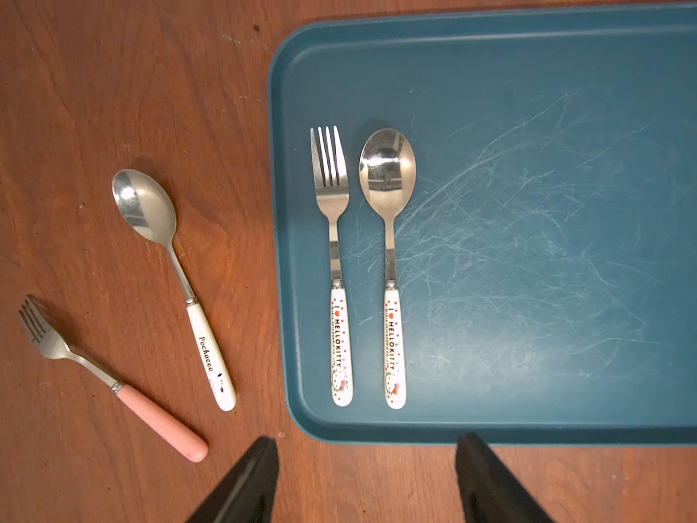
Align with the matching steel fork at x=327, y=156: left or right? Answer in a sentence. It's left for the matching steel fork at x=327, y=156.
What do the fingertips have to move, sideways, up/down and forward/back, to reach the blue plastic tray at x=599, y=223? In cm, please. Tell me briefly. Estimate: 15.6cm right, 2.2cm up and 13.3cm forward.
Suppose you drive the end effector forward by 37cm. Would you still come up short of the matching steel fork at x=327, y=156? no
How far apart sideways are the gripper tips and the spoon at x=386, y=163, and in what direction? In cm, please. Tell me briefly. Looks like 0.9cm right.
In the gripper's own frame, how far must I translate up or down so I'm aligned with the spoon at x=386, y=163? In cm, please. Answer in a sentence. Shift 5.9cm up.
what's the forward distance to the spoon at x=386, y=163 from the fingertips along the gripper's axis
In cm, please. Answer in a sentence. The spoon at x=386, y=163 is 13.1cm ahead.
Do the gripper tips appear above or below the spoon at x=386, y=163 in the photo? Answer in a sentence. In the photo, the gripper tips are below the spoon at x=386, y=163.
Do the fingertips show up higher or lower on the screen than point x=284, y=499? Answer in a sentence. In the image, the fingertips appear higher than point x=284, y=499.
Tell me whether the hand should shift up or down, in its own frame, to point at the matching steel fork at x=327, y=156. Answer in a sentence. Move up.
